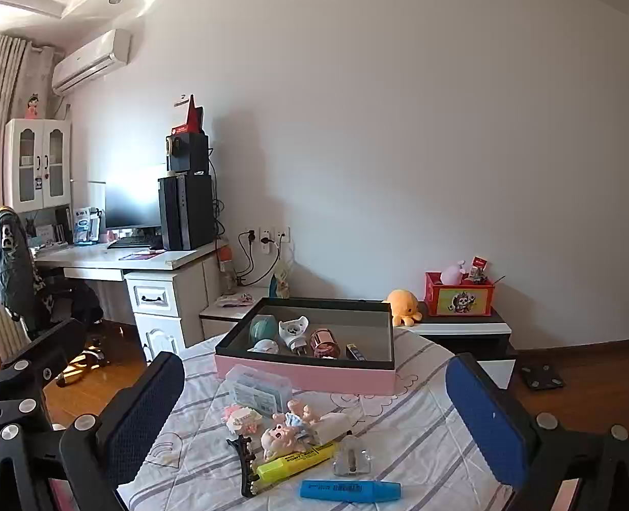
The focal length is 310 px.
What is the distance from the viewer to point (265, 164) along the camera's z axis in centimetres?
165.3

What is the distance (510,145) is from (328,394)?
164.3 centimetres

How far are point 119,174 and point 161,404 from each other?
2.05m

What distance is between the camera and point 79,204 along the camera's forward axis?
197.1cm

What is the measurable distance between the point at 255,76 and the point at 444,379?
1.75 metres

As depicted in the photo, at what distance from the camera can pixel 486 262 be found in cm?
152.6

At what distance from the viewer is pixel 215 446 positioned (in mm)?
324

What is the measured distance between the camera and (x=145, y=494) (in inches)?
9.03

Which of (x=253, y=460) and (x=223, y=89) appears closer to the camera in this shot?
(x=253, y=460)

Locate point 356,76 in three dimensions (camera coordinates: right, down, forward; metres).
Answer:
(0.229, -0.966, 1.487)

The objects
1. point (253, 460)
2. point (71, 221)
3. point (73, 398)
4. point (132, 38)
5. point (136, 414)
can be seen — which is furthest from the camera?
point (71, 221)

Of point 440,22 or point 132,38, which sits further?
point 132,38

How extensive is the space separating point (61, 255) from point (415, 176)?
2.22 metres

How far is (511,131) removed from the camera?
54.57 inches

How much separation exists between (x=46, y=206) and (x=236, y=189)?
1.62 meters

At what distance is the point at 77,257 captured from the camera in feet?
4.93

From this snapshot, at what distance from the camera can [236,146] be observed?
1661 mm

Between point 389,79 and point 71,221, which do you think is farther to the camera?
point 71,221

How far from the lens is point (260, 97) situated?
159.1 centimetres

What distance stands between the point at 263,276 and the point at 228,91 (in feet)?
3.63

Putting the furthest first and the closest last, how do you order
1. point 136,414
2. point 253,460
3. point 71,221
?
point 71,221, point 253,460, point 136,414

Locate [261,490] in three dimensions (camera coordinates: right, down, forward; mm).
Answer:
(-56, 248, 261)

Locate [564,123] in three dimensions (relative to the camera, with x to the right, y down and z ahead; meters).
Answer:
(1.478, -0.802, 1.295)
